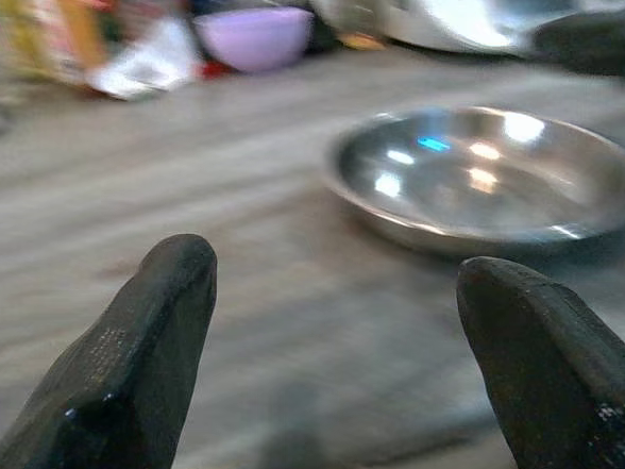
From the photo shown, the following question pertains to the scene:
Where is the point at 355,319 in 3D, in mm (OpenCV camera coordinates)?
(17, 35, 176)

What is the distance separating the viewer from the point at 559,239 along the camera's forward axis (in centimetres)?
18.5

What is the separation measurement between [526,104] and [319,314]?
11.98 inches

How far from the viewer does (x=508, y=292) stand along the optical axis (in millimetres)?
81

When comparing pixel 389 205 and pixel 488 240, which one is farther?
pixel 389 205

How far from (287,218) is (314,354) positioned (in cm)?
10.1

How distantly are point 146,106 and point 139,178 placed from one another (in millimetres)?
190

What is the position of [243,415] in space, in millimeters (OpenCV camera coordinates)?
(-23, 60, 143)

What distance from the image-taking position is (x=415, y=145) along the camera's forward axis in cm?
29.0

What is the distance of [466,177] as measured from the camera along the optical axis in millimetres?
267

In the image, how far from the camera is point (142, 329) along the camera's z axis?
65 millimetres

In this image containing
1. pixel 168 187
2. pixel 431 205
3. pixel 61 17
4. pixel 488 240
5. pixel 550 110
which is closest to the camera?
pixel 488 240

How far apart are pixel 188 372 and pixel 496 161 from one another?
25.4 cm

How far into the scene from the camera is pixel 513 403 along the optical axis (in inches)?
3.09

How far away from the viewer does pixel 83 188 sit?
303 mm

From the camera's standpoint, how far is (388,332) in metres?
0.169

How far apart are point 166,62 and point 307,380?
50.5 centimetres

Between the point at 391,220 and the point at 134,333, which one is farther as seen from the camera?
the point at 391,220

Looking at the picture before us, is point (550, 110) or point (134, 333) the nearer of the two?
point (134, 333)

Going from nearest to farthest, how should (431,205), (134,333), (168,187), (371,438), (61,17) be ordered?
(134,333) → (371,438) → (431,205) → (168,187) → (61,17)

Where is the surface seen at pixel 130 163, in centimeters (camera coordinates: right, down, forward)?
(-14.3, -5.6, 33.7)

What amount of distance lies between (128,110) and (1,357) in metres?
0.347

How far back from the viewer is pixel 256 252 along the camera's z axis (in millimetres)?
220
